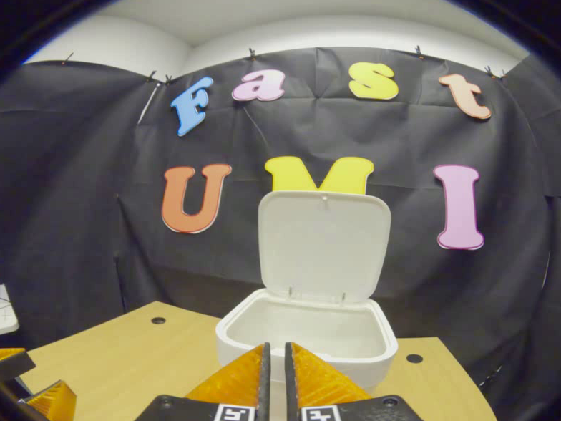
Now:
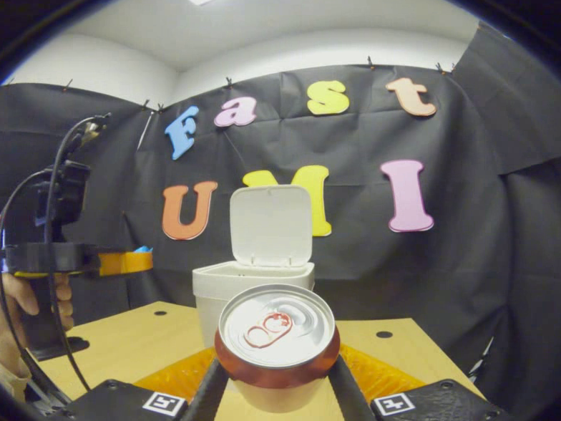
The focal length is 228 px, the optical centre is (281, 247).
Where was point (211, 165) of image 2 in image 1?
[225, 145]
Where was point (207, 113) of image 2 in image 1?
[224, 85]
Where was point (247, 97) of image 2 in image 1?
[273, 70]
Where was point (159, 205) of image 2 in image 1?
[159, 189]
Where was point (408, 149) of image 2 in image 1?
[463, 154]
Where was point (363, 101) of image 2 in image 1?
[413, 90]
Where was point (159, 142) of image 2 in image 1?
[163, 115]
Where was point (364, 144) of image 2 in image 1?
[414, 140]
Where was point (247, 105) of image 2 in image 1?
[273, 79]
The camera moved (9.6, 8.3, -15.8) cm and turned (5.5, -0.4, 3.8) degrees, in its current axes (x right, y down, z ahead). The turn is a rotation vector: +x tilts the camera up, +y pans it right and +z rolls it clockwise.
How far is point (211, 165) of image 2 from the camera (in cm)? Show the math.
Same point in image 1: (225, 145)
Lens distortion: too large to triangulate
Estimated depth ≈ 98.6 cm
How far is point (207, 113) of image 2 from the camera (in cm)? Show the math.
Same point in image 1: (224, 85)
Lens distortion: too large to triangulate
Estimated depth ≈ 101.8 cm
